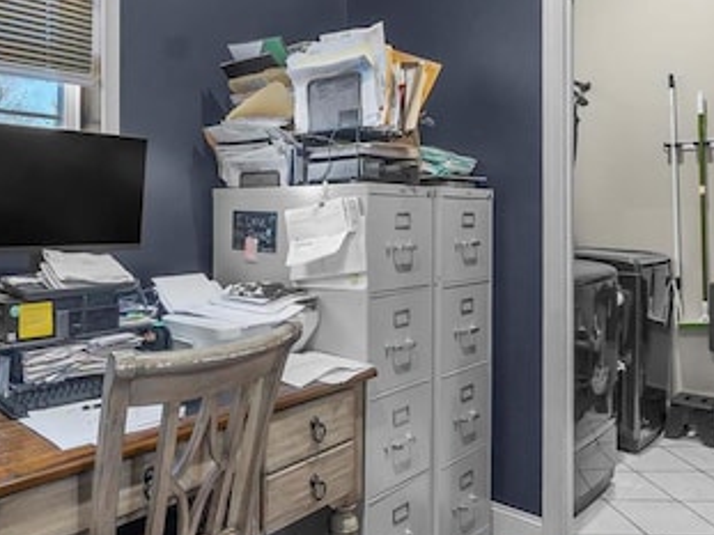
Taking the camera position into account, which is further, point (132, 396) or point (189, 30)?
point (189, 30)

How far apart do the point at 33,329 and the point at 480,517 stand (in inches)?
72.7

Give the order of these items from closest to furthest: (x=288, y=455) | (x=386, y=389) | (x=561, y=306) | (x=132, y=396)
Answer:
1. (x=132, y=396)
2. (x=288, y=455)
3. (x=386, y=389)
4. (x=561, y=306)

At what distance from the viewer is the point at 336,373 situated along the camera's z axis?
79.0 inches

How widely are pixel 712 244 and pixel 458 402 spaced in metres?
2.60

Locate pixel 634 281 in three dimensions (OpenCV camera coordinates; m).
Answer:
(1.39, 0.05, 3.75)

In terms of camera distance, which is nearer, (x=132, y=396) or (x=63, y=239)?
(x=132, y=396)

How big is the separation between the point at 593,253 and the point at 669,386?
0.97 meters

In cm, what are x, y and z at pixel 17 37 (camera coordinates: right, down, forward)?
(-104, -70, 193)

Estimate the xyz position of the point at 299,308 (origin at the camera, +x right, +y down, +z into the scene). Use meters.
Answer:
(-0.19, 0.12, 2.12)

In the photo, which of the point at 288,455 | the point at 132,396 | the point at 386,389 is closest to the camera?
the point at 132,396

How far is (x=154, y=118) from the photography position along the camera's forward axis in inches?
90.5

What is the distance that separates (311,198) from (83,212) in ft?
2.32

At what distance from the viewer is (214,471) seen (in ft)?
4.70

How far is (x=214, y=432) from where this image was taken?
147 cm

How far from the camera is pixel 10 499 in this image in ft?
4.02

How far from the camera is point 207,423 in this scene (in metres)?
1.42

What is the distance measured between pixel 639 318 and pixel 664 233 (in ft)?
3.17

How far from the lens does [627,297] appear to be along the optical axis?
3.70 metres

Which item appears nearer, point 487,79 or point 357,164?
point 357,164

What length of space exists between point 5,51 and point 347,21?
1.72 meters

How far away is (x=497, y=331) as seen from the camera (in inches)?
111

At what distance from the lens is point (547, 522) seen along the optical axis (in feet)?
8.97
